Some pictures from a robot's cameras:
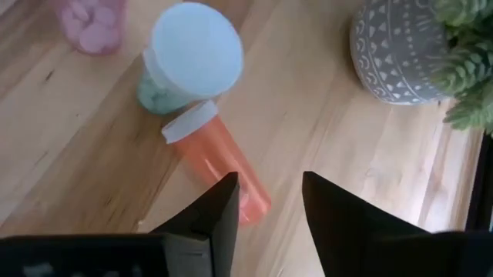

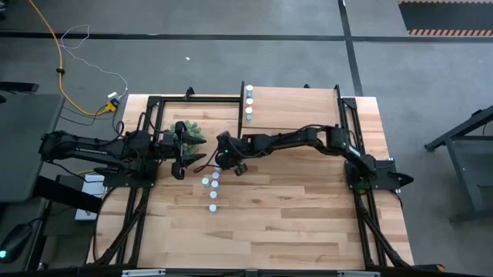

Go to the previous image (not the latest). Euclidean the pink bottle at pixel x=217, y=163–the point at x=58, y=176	67mm
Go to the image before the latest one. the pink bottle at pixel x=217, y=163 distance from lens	128mm
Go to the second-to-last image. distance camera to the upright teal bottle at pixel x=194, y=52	68mm
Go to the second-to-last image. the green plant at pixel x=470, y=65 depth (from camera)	113mm
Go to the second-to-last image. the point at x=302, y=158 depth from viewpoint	165mm
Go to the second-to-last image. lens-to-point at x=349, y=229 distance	67mm
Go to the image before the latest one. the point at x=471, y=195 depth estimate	294mm
